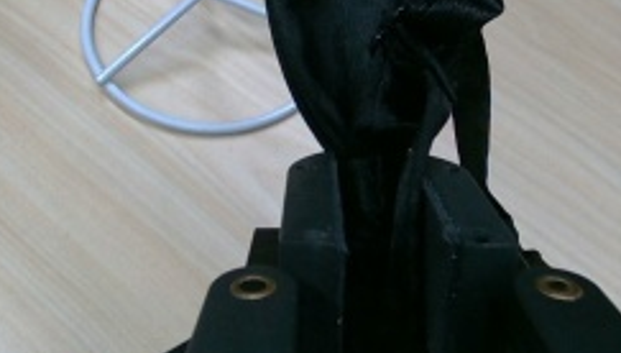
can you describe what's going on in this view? a black gripper at the bottom of the view has its jaws around some shiny black fabric, which bulges out above them. behind it is a pale wood-grain surface with part of a round, light grey wire or tube frame on it.
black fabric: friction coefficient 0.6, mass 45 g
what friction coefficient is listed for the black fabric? 0.6
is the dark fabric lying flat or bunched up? it's bunched up where it goes between the jaws.
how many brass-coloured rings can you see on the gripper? there are two, one on each side.
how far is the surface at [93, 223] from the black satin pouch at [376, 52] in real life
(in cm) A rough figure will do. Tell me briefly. Estimated: 20 cm.
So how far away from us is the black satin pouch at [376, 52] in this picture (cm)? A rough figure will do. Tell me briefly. About 9 cm from the camera.
